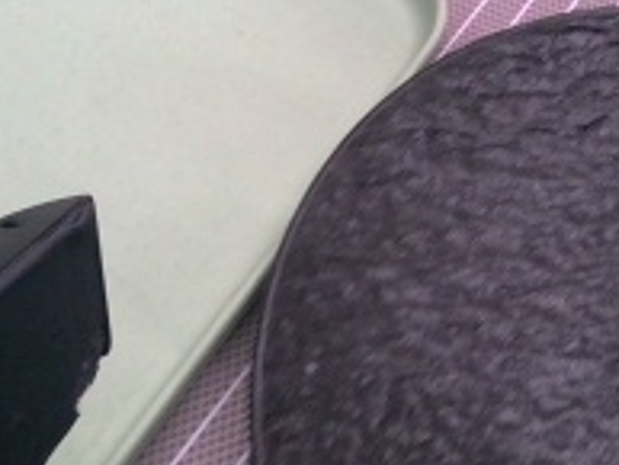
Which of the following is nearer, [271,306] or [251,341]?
[271,306]

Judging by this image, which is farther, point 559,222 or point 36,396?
point 559,222

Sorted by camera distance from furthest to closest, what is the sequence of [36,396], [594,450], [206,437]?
[206,437] → [594,450] → [36,396]

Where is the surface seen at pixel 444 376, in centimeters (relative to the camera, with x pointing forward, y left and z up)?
(15.6, -3.0, -3.2)

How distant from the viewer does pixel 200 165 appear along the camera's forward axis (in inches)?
8.08

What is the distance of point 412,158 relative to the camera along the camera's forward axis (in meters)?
0.176

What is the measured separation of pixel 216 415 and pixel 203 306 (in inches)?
1.10

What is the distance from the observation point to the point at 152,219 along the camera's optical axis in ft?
0.652

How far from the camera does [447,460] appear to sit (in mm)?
148

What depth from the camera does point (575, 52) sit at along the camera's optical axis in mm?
185

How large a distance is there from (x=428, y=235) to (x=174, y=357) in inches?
2.73

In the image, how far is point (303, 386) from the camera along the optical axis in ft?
0.497

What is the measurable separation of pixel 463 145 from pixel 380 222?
3.2 cm

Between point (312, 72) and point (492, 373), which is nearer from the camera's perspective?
point (492, 373)

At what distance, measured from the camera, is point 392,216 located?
170mm

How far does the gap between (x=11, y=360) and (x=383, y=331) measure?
0.097m

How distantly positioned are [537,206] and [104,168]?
123 mm

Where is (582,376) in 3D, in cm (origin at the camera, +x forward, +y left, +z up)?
(15.5, -6.2, -3.3)

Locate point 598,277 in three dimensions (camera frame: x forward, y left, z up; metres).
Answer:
(0.165, -0.070, -0.011)

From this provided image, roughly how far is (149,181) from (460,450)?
4.46 inches

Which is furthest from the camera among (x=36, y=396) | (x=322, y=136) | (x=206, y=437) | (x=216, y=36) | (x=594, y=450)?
(x=216, y=36)

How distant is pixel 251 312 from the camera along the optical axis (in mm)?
182

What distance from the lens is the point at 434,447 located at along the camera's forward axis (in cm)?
14.9
